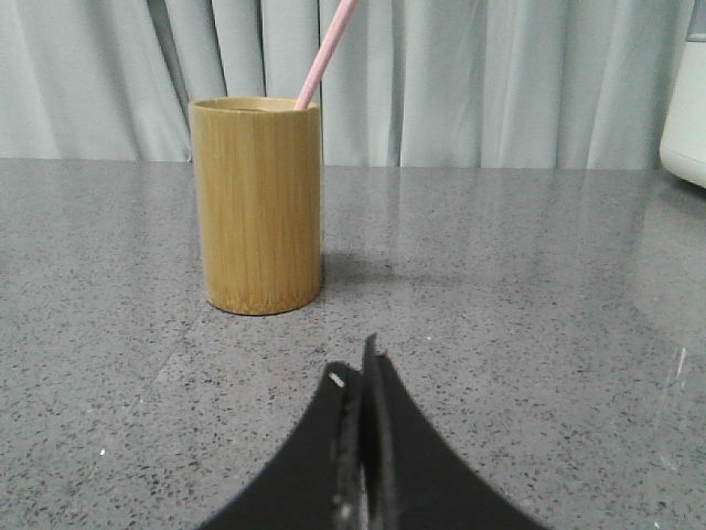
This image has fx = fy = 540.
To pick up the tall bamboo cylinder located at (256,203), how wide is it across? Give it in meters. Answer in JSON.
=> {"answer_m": 0.076}
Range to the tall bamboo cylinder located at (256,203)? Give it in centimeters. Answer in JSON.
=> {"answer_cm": 32.6}
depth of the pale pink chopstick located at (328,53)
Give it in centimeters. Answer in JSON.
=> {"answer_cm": 31.7}
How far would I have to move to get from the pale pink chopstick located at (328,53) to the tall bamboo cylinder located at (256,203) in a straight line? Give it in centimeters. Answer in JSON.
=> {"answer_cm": 9.7}
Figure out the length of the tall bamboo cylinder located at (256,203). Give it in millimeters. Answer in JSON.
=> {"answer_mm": 150}
